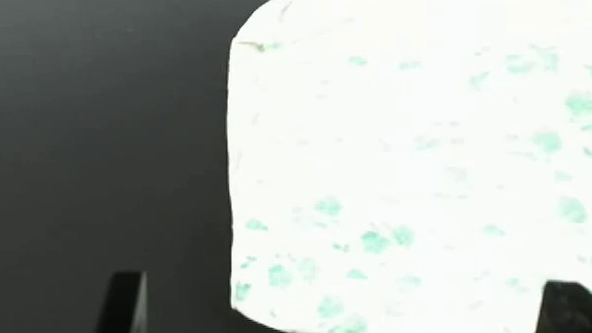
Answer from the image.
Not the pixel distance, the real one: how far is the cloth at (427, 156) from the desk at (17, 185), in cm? 21.4 centimetres
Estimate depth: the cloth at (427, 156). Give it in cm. 36.0 centimetres
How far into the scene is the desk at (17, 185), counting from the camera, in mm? 380 millimetres
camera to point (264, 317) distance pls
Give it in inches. 15.1 inches
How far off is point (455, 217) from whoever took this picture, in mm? 366 millimetres
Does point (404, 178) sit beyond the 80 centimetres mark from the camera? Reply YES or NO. NO
